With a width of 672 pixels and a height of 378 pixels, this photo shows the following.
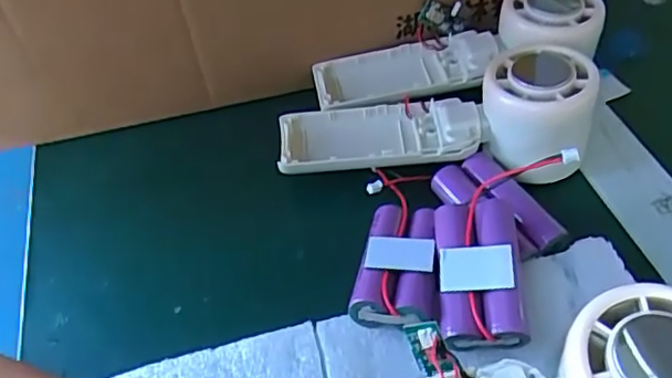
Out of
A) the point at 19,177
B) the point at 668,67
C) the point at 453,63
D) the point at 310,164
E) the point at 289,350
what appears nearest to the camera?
the point at 289,350

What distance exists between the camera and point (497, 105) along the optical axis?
328mm

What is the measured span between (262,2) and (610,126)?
0.936ft

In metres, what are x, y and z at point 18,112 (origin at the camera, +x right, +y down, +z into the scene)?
(-0.188, -0.045, 0.382)

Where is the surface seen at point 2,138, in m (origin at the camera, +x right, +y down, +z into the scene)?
(-0.203, -0.031, 0.393)

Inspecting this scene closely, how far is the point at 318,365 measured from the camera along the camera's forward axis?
0.904ft

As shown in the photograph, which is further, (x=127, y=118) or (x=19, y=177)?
(x=19, y=177)

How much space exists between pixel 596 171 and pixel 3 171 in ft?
4.26

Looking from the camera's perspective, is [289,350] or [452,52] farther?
[452,52]

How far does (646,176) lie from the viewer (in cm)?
34.5

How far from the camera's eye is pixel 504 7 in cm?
37.4

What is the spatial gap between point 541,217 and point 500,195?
0.03m

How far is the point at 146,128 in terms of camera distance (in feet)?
1.34

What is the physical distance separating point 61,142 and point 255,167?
0.12m

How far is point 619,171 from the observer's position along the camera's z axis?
351 millimetres

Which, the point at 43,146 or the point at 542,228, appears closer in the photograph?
the point at 542,228

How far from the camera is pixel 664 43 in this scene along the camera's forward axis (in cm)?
65.6

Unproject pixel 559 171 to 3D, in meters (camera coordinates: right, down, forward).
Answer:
(0.119, -0.009, 0.343)

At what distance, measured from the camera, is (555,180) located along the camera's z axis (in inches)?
13.70

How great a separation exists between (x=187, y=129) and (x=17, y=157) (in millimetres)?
1067

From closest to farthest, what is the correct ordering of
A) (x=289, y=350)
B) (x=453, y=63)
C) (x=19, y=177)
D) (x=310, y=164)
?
(x=289, y=350)
(x=310, y=164)
(x=453, y=63)
(x=19, y=177)

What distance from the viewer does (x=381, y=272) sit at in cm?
28.7

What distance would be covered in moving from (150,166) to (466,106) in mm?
195
